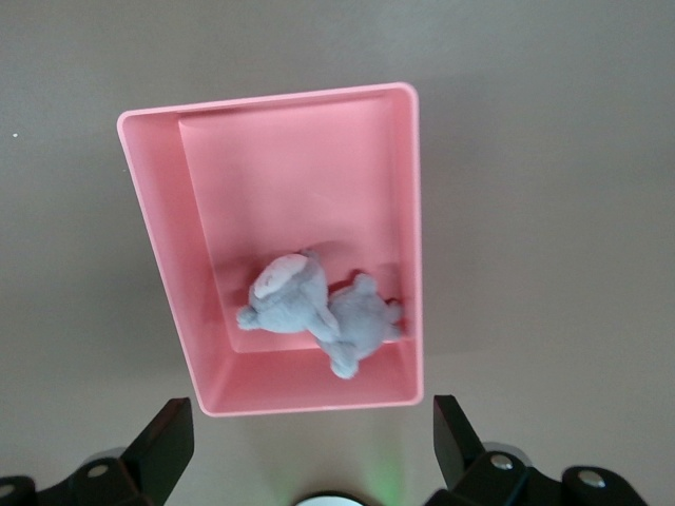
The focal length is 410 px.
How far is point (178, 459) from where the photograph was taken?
13.7cm

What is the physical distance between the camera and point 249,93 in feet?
1.335

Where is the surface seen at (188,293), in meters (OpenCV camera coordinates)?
(-0.159, 0.041, 0.428)

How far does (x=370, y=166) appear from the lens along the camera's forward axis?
0.434 meters

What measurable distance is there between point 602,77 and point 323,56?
0.901ft

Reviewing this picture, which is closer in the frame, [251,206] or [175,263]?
[175,263]

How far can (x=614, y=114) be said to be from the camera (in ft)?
1.346

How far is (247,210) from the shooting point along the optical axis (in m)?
0.457

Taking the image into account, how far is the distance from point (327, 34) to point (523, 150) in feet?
0.758

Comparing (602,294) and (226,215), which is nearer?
(226,215)

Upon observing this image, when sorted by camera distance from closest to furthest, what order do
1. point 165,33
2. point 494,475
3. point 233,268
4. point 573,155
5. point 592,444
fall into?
point 494,475 < point 165,33 < point 573,155 < point 233,268 < point 592,444

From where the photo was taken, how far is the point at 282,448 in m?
0.604

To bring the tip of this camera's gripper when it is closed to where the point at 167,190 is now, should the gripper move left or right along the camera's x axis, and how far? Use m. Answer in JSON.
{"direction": "left", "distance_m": 0.157}

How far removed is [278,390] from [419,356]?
16.8 cm

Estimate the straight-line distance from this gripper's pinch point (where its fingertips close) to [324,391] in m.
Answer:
0.316

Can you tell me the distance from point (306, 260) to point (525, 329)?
29.6 centimetres

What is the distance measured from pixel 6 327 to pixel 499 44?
0.668 metres

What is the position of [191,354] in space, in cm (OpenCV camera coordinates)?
(-15.6, 10.5, 42.8)

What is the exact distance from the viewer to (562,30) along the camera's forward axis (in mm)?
381

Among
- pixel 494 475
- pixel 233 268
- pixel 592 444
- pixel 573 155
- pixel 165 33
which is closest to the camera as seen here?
pixel 494 475

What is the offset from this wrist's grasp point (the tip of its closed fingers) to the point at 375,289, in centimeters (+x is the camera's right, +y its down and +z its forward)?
(5.1, -2.1, 29.1)

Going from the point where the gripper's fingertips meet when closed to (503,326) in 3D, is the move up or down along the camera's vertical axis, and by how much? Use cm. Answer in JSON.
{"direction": "down", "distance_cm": 3.1}

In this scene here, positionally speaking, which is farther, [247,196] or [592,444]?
[592,444]

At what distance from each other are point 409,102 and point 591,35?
209 millimetres

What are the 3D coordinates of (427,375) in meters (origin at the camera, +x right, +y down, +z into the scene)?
(0.118, 0.163, 0.547)

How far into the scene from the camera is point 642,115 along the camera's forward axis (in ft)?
1.346

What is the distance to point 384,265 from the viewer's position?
0.482 metres
